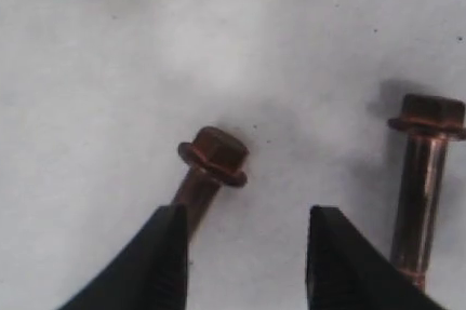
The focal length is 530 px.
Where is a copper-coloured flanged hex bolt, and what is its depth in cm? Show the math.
Location: (431, 121)
Edge pixels: (391, 253), (441, 98)
Size in the image = √((441 - 391)² + (253 - 98)²) = 163 px
Actual size ≈ 4.3 cm
Depth = focal length × actual size / size in the image = 530 × 4.3 / 163 = 14.0 cm
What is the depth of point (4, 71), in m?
0.152
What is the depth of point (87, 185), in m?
0.152
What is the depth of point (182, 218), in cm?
10.8
